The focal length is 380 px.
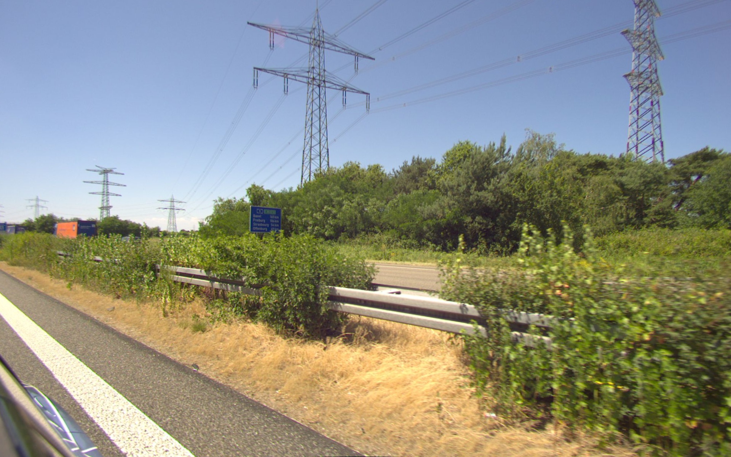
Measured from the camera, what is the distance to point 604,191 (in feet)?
98.5

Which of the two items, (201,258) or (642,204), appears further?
(642,204)

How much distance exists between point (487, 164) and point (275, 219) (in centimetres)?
2401

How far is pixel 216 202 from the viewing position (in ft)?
193

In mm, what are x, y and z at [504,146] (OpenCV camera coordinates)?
(10841, -5897, 28410)

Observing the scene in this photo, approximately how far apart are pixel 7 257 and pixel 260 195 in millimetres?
34231

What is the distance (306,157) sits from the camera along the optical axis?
6767 cm

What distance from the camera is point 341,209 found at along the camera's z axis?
3602 cm

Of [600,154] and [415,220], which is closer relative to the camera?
[415,220]

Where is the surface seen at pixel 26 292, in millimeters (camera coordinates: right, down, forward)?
(-8495, 1620, 9685)

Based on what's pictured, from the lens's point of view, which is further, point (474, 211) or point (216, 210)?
point (216, 210)

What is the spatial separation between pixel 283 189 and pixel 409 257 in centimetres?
2499

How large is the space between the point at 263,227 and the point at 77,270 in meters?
30.9

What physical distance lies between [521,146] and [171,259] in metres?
33.6

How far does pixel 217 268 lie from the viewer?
273 inches

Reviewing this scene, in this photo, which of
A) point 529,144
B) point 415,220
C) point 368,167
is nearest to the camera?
point 415,220

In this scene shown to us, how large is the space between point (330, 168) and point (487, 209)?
101ft

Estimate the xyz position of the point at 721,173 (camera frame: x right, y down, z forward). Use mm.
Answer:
(36050, -5249, 37903)

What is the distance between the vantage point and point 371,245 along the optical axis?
34426mm

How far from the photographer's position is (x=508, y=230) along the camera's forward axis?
2714 centimetres

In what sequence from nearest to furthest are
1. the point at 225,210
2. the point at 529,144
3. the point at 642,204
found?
1. the point at 529,144
2. the point at 642,204
3. the point at 225,210

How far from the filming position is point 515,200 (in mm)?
26205

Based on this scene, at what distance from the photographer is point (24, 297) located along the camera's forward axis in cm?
881
